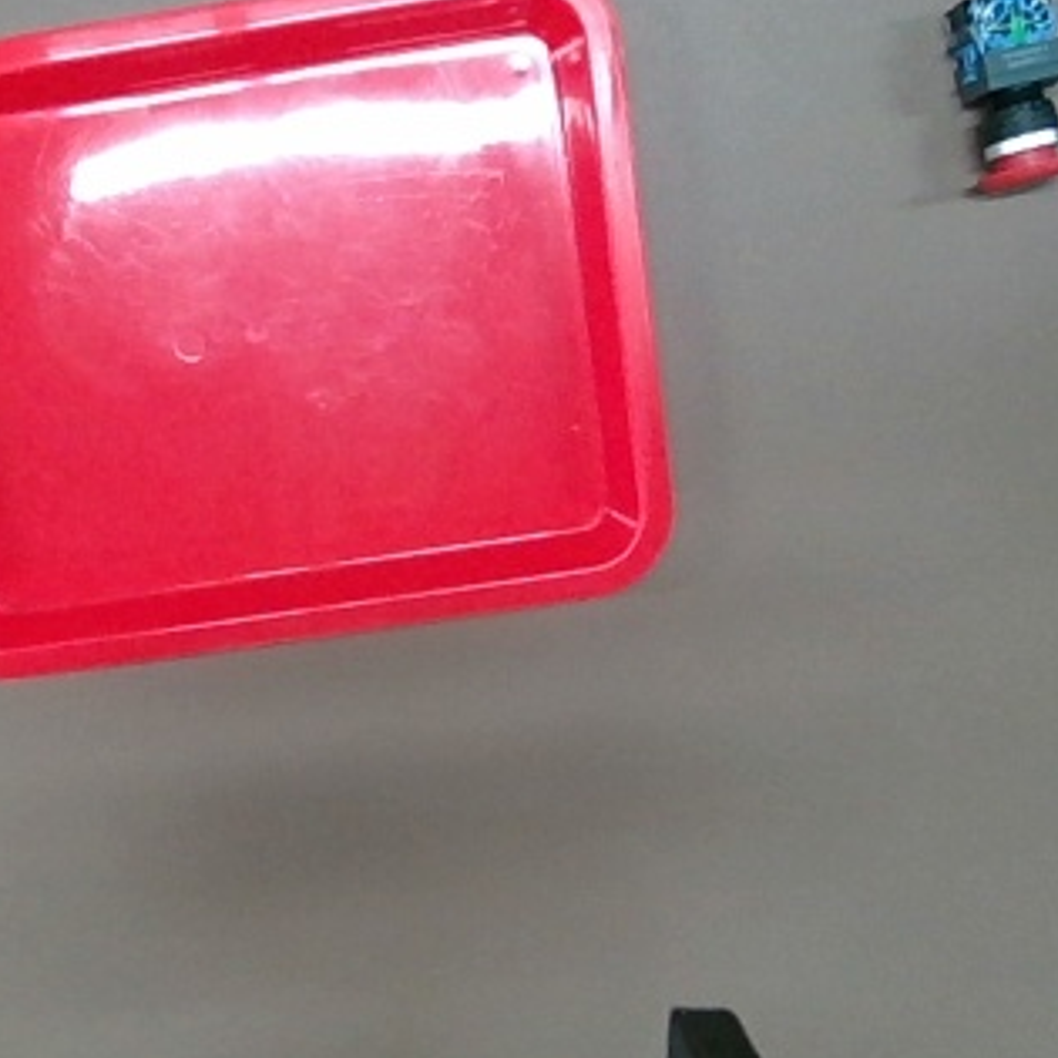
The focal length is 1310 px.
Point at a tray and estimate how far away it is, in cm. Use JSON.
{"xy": [250, 303], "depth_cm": 56.5}
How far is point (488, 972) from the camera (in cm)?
61.8
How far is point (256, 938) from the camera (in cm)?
61.7
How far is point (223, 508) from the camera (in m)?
0.581
